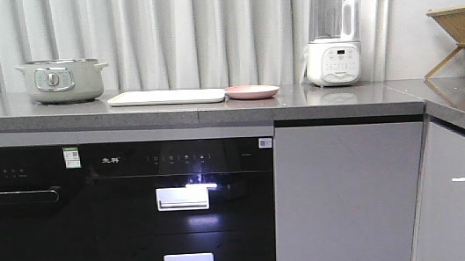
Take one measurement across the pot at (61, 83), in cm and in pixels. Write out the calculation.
Actual span: about 14.3 cm
Opposite edges: (61, 59), (61, 102)
Apparent span = 102 - 59 = 43 px
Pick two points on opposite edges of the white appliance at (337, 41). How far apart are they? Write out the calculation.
Actual span: about 18.1 cm
Opposite edges: (311, 41), (359, 41)
Apparent span = 359 - 311 = 48 px
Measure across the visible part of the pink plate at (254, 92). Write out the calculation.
Actual span: about 17.6 cm
Opposite edges: (225, 92), (277, 92)
Apparent span = 277 - 225 = 52 px
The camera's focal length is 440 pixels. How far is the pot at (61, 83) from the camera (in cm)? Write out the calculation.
Depth = focal length * actual span / apparent span = 440 * 14.3 / 43 = 146.3 cm
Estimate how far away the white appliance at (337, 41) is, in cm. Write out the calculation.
Depth = focal length * actual span / apparent span = 440 * 18.1 / 48 = 165.9 cm
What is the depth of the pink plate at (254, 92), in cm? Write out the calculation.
Depth = focal length * actual span / apparent span = 440 * 17.6 / 52 = 148.9 cm
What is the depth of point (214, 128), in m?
1.33
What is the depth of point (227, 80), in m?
1.90
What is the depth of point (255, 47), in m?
1.86
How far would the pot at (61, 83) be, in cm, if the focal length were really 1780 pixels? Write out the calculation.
Depth = focal length * actual span / apparent span = 1780 * 14.3 / 43 = 592.0 cm
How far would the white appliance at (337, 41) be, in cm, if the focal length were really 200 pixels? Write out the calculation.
Depth = focal length * actual span / apparent span = 200 * 18.1 / 48 = 75.4 cm
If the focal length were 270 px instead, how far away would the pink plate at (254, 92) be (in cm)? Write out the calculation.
Depth = focal length * actual span / apparent span = 270 * 17.6 / 52 = 91.4 cm
